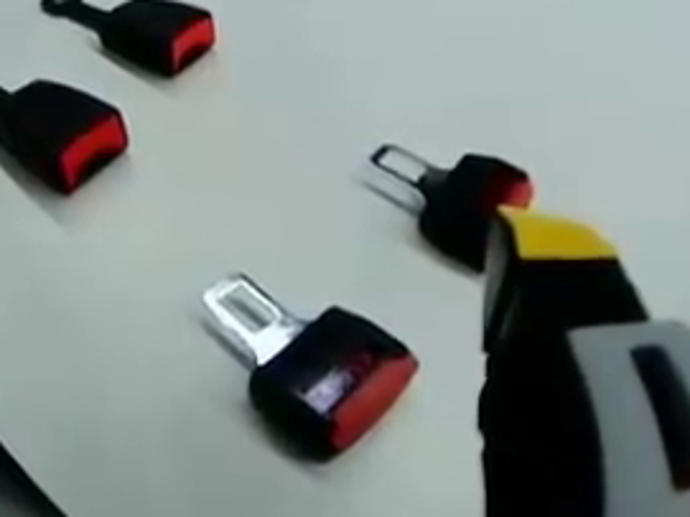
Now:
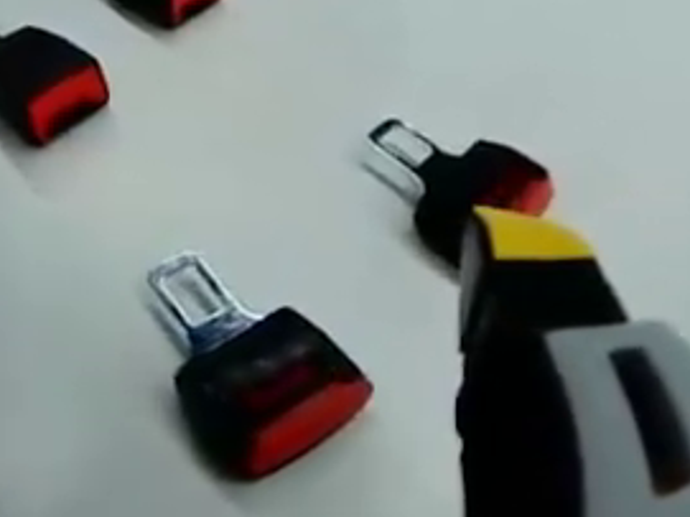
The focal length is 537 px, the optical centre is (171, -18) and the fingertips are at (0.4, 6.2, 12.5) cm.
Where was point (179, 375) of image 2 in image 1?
[247, 376]
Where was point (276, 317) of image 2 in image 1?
[327, 316]
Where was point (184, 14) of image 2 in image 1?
[182, 62]
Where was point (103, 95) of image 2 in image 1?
[122, 142]
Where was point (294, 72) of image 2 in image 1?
[289, 109]
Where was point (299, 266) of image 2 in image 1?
[325, 272]
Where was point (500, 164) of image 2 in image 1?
[487, 174]
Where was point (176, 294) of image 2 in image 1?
[230, 309]
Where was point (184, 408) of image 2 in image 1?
[255, 403]
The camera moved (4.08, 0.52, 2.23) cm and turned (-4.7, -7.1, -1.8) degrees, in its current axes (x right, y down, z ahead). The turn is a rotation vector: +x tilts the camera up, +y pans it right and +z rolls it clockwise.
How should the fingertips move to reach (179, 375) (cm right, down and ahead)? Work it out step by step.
In image 1: (247, 376)
Lens distortion: too large to triangulate
Estimated depth ≈ 13.4 cm
Right of the camera ≈ 0.2 cm
Down from the camera ≈ 12.2 cm
From the fingertips = (right, down, depth) − fingertips = (0.2, 12.2, 13.4) − (0.4, 6.2, 12.5) = (-0.2, 6.0, 0.9) cm
Between the fingers? no
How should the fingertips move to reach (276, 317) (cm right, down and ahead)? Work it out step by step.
In image 1: (327, 316)
Lens distortion: too large to triangulate
Estimated depth ≈ 14.6 cm
Right of the camera ≈ 3.4 cm
Down from the camera ≈ 10.8 cm
From the fingertips = (right, down, depth) − fingertips = (3.4, 10.8, 14.6) − (0.4, 6.2, 12.5) = (3.0, 4.6, 2.1) cm
Between the fingers? no
